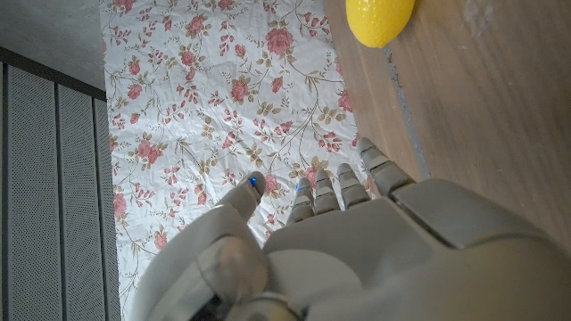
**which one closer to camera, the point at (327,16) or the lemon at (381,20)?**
The lemon at (381,20) is the nearer one.

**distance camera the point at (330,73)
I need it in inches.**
About 21.4 inches from the camera.

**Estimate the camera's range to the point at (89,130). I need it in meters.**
About 1.317 meters.

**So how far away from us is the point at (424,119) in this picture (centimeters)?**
Looks like 20.8 centimeters.

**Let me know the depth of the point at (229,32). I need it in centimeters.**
Around 63.5 centimeters.

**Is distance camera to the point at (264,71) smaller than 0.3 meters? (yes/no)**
No

